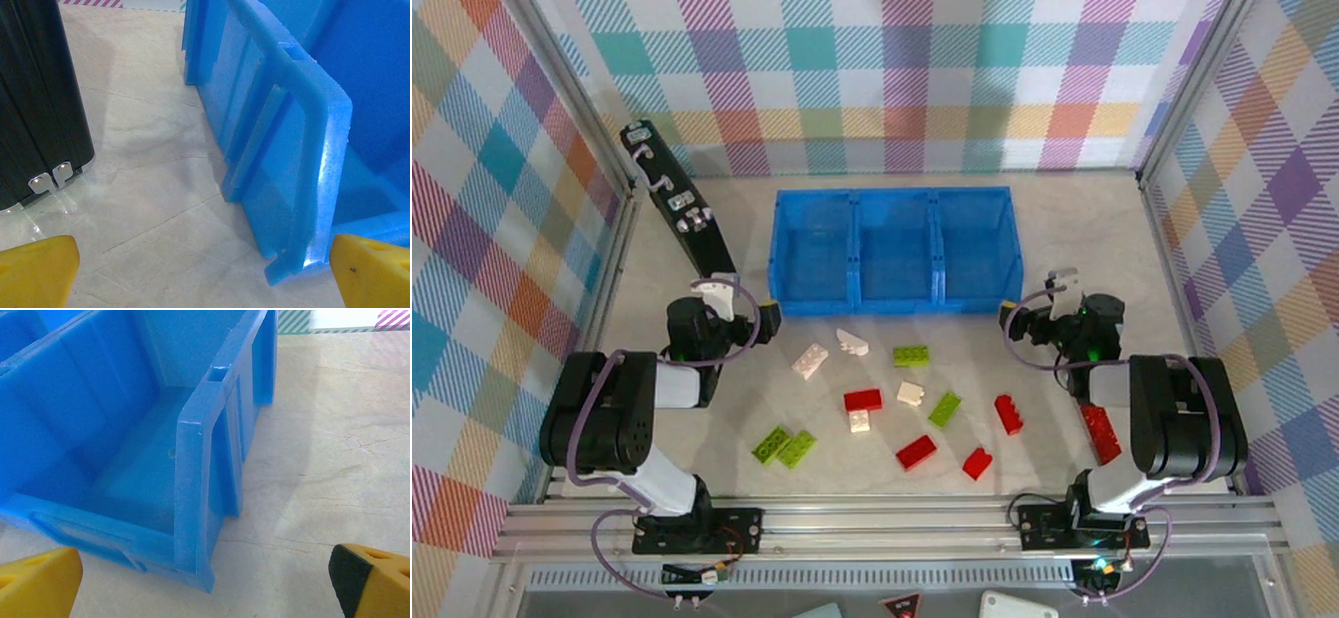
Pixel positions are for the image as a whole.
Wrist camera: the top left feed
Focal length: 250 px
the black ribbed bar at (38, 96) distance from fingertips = 9 cm.
